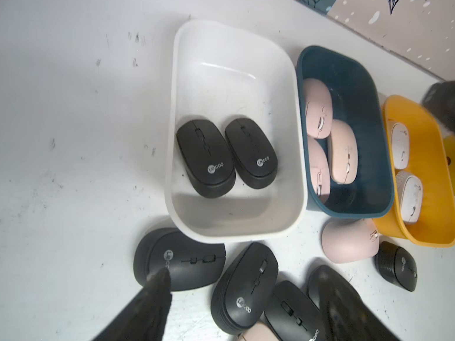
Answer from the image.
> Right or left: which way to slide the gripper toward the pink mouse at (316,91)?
Right.
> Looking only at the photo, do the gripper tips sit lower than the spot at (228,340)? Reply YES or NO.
NO.
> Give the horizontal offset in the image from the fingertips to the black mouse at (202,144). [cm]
5.0 centimetres to the left.
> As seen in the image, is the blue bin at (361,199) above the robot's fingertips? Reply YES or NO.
YES.
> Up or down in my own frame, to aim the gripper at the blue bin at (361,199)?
Down.
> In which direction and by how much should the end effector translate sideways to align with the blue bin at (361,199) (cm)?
19.7 centimetres to the right.
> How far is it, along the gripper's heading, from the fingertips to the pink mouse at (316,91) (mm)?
281 millimetres.
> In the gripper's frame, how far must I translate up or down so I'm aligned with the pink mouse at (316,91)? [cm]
4.0 centimetres up.
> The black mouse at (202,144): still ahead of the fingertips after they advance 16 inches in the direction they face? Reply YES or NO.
NO.
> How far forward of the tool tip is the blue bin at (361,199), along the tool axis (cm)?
20.7 centimetres.
